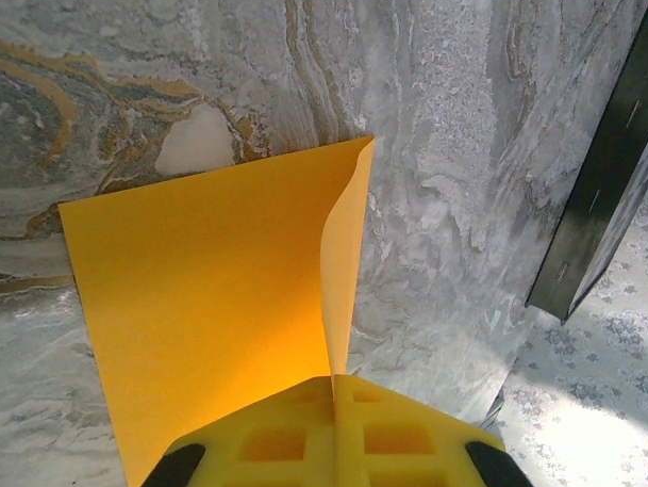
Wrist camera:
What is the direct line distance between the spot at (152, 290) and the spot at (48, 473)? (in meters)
0.054 meters

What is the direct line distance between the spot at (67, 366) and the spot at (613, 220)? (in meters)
0.459 meters

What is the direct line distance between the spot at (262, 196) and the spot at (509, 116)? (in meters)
0.165 meters

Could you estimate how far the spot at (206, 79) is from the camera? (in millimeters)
91 millimeters

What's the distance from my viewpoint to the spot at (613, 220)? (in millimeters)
400 millimeters

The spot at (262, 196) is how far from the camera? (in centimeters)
11.4 centimeters

